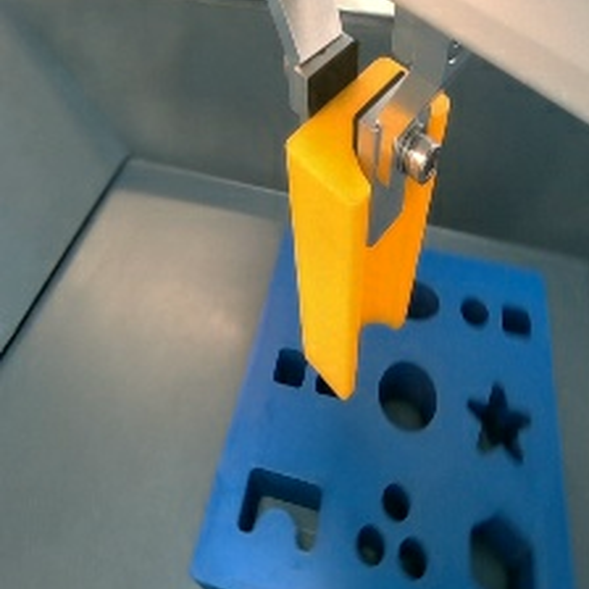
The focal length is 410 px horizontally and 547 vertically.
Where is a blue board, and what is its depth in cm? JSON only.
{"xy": [435, 487], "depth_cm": 27.1}
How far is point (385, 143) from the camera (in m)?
0.113
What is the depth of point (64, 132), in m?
0.456
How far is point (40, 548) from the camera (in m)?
0.300
